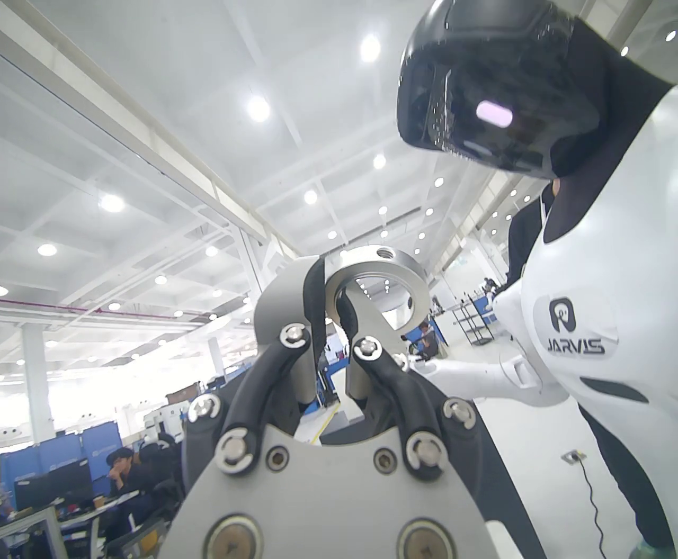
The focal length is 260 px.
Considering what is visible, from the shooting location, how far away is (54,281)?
521.2 centimetres

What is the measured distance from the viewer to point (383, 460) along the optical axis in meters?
0.061

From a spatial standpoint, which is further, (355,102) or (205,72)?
(355,102)

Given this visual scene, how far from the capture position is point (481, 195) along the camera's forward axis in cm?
753.7

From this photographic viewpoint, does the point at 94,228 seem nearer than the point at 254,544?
No

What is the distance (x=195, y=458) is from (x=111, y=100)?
14.897 feet

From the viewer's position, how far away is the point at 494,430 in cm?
236.9

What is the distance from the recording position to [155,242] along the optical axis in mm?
5077

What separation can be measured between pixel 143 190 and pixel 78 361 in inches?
239.61

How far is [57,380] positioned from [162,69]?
8256 mm

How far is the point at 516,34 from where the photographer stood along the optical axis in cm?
19.9

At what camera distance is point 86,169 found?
12.129ft

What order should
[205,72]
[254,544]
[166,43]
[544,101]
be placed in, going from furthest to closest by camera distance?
[205,72] > [166,43] > [544,101] > [254,544]

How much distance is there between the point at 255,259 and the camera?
5.792 metres

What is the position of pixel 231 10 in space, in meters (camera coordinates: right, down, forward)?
(-1.244, -3.438, 2.922)

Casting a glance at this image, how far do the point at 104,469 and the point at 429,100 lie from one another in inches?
257.75

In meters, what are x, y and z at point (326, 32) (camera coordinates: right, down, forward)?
(-0.057, -3.665, 3.501)
